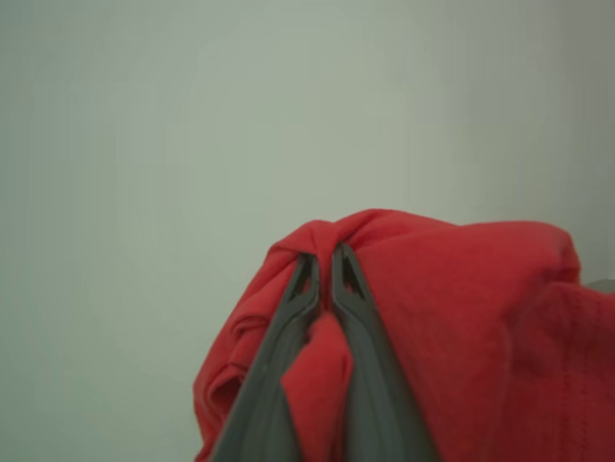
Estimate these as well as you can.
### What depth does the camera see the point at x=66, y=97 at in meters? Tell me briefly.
The depth of the point at x=66, y=97 is 0.343 m.

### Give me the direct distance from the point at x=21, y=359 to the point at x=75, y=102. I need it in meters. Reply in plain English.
Straight-line distance, the point at x=21, y=359 to the point at x=75, y=102: 0.292 m.

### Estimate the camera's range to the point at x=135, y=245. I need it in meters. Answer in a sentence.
Judging by eye, the point at x=135, y=245 is 0.385 m from the camera.

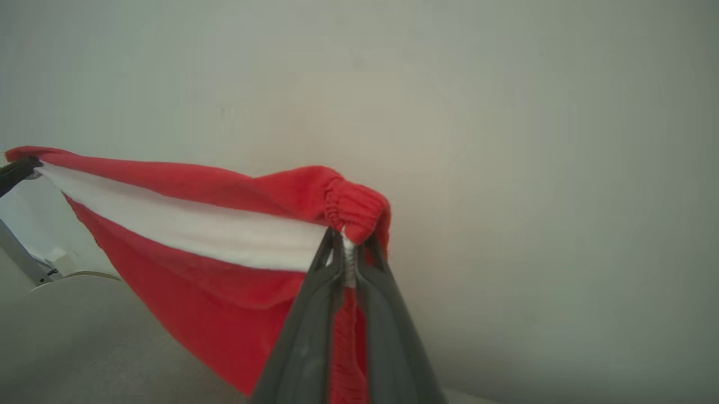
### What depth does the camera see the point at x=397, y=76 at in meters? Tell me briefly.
The depth of the point at x=397, y=76 is 0.232 m.

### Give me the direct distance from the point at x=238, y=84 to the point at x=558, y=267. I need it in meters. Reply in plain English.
Straight-line distance, the point at x=238, y=84 to the point at x=558, y=267: 0.379 m.

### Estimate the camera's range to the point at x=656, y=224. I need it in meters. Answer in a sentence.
Judging by eye, the point at x=656, y=224 is 0.245 m from the camera.

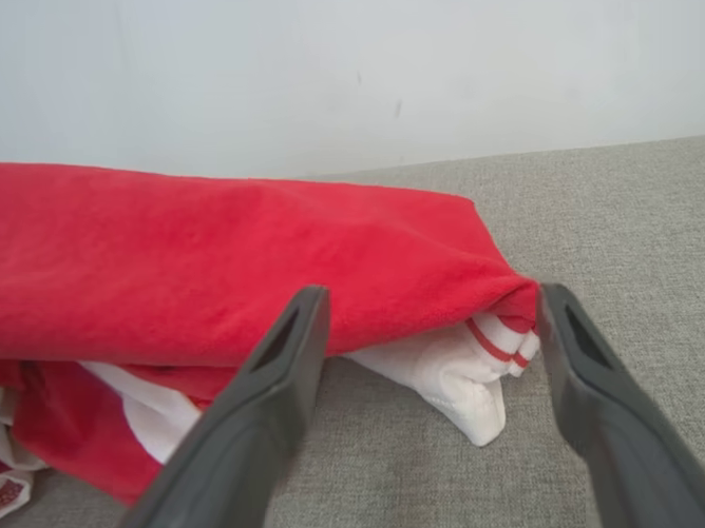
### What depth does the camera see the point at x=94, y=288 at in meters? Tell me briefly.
The depth of the point at x=94, y=288 is 0.167 m.

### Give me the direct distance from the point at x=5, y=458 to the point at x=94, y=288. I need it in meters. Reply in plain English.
Straight-line distance, the point at x=5, y=458 to the point at x=94, y=288: 0.075 m.

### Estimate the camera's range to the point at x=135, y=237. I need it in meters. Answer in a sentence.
Judging by eye, the point at x=135, y=237 is 0.183 m from the camera.

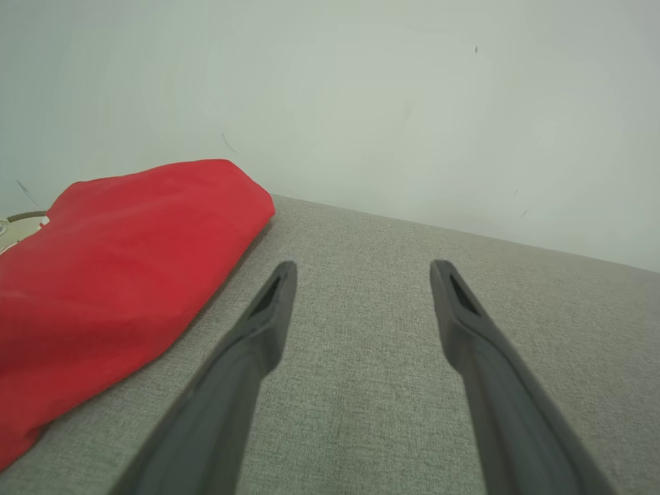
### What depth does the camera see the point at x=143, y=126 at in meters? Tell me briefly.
The depth of the point at x=143, y=126 is 0.602 m.

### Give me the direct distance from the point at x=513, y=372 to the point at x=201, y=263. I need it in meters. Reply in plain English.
Straight-line distance, the point at x=513, y=372 to the point at x=201, y=263: 0.226 m.

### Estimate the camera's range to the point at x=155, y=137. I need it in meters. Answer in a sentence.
Judging by eye, the point at x=155, y=137 is 0.608 m from the camera.

